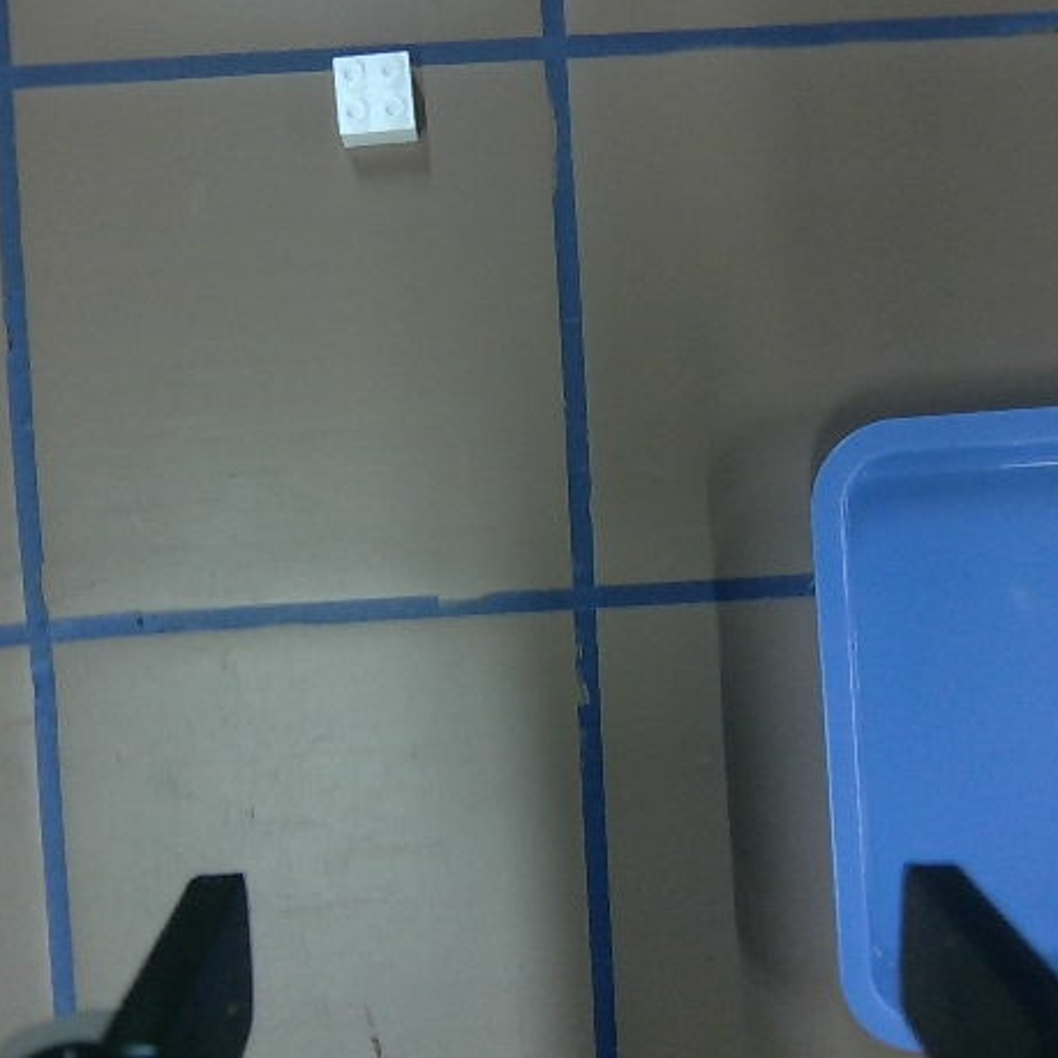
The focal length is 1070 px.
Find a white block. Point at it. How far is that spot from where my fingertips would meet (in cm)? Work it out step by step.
Where the fingertips would meet: pixel (567, 891), depth: about 16.0 cm
White block: pixel (373, 82), depth: about 45.2 cm
Ahead = object depth - fingertip depth = 45.2 - 16.0 = 29.2 cm
Right of the fingertips: about -6.1 cm
Down from the fingertips: about -23.6 cm
Total distance = sqrt(ahead^2 + right^2 + down^2) = sqrt(29.2^2 + (-6.1)^2 + (-23.6)^2) = 38.0 cm
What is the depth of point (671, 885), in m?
0.482
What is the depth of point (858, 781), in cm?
45.5
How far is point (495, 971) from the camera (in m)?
0.483
